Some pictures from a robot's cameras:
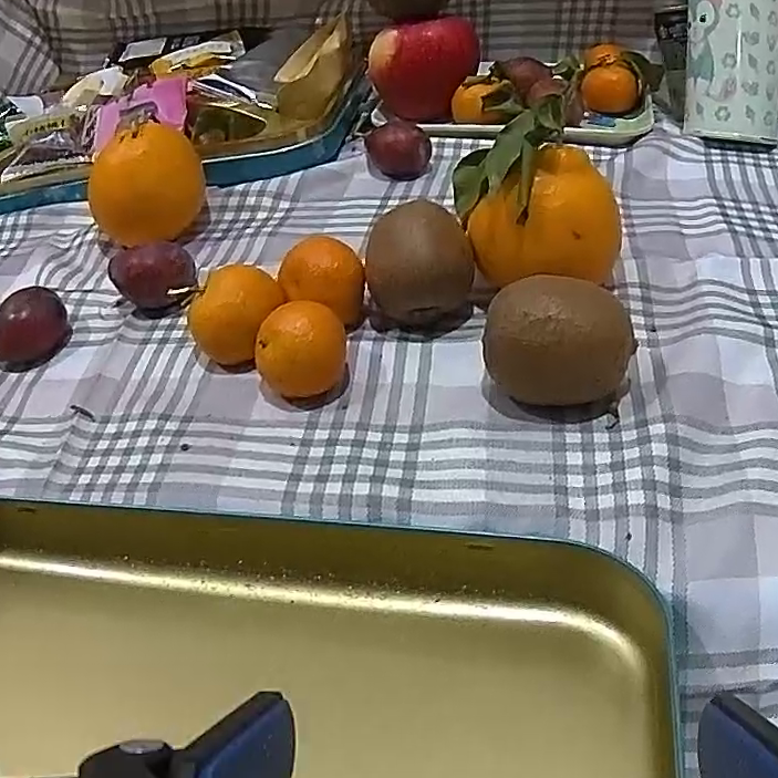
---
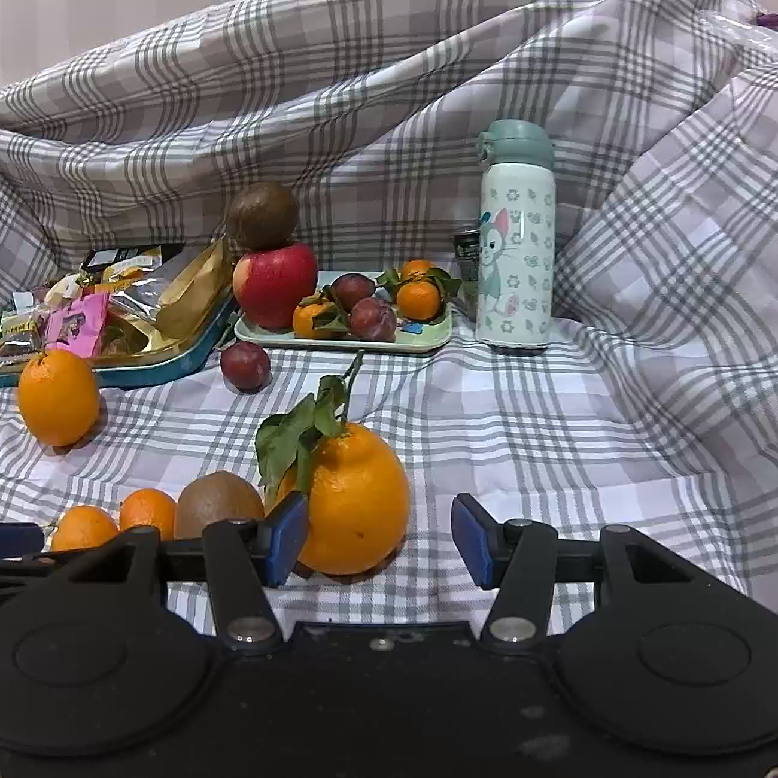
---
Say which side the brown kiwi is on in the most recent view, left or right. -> left
